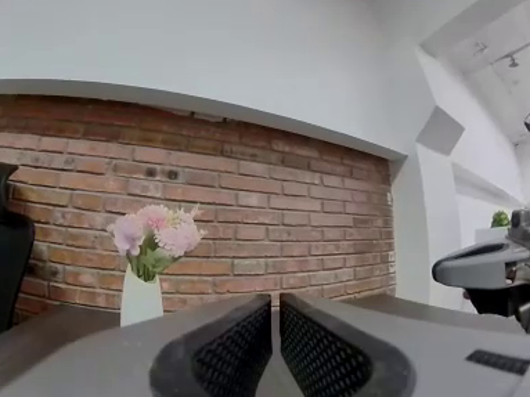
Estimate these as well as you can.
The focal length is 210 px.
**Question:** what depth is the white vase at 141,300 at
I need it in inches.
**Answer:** 11.2 inches

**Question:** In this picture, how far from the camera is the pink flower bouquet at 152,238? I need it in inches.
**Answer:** 10.6 inches

